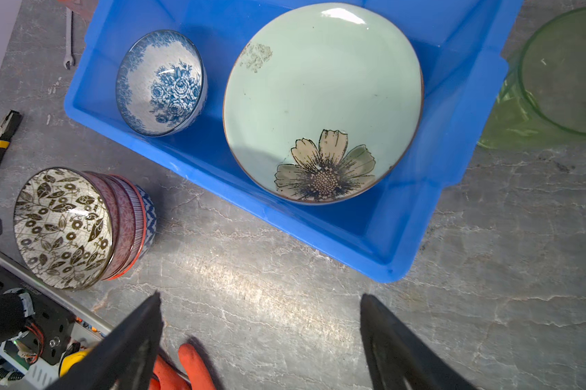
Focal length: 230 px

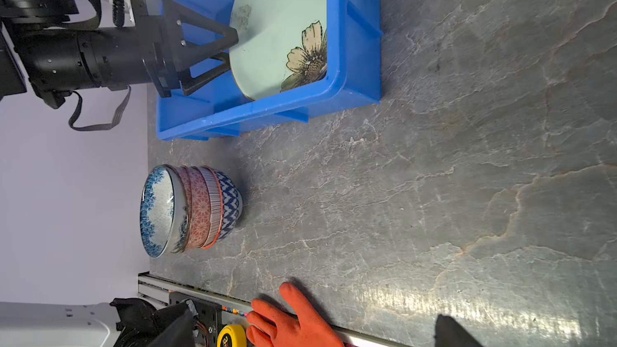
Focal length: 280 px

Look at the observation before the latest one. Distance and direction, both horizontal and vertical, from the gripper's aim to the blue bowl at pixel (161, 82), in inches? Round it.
Left: 5 in and up: 2 in.
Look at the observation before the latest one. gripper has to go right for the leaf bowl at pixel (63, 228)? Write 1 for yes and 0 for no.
0
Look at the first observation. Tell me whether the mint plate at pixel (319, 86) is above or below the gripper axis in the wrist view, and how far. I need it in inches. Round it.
Up: 2 in.
